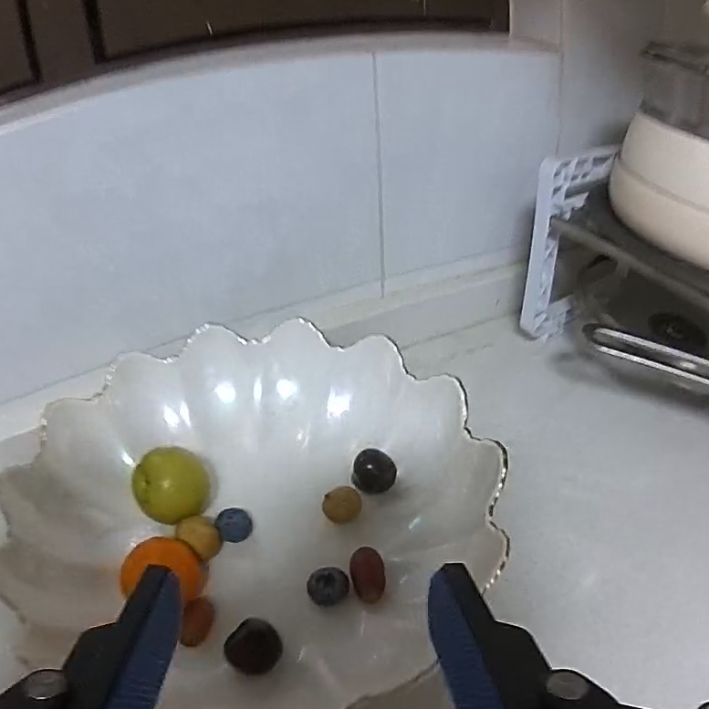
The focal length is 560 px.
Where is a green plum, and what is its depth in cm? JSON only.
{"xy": [168, 485], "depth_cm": 31.5}
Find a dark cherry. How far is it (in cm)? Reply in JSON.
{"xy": [254, 648], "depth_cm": 25.7}
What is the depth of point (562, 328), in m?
0.47
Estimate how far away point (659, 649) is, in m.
0.25
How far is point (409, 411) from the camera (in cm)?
34.3
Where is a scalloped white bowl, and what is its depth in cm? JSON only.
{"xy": [258, 362], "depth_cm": 38.7}
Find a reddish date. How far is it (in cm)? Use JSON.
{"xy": [368, 571], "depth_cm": 29.2}
